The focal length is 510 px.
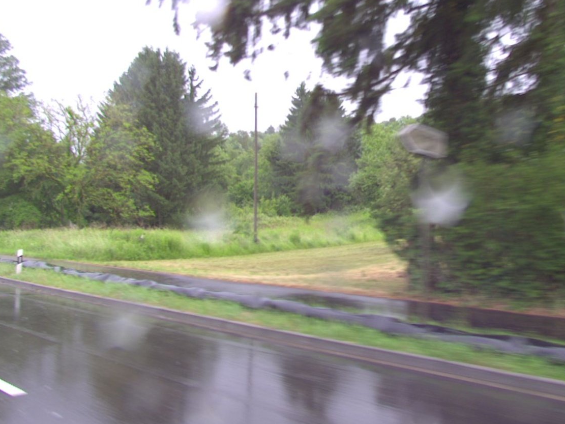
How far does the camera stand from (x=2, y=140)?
4641cm

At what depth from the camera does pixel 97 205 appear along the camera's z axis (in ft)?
172

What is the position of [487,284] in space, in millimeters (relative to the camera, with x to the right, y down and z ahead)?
(3827, 1307, 9097)

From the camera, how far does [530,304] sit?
8.51 meters

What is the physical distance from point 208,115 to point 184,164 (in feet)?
26.8

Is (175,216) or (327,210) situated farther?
(327,210)

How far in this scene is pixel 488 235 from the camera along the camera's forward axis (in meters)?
9.20

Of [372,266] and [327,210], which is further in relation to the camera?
[327,210]

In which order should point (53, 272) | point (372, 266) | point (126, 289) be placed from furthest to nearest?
point (372, 266) → point (53, 272) → point (126, 289)

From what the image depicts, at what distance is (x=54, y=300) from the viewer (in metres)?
14.6

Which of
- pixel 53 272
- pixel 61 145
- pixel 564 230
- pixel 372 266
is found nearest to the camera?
pixel 564 230

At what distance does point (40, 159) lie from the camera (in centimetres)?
4721

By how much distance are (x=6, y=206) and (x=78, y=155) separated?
699 cm

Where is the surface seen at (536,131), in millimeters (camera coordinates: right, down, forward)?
(6468, -1999, 12355)

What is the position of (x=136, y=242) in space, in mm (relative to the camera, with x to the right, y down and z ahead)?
(-8024, 1646, 29325)

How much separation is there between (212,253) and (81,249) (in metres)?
7.58

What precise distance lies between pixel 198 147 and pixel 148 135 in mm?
5292

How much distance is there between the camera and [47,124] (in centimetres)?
4488

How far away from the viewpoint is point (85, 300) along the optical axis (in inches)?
474

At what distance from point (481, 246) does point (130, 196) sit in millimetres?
49735

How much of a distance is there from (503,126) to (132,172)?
1652 inches

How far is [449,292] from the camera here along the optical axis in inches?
382

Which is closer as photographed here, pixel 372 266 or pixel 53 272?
pixel 53 272
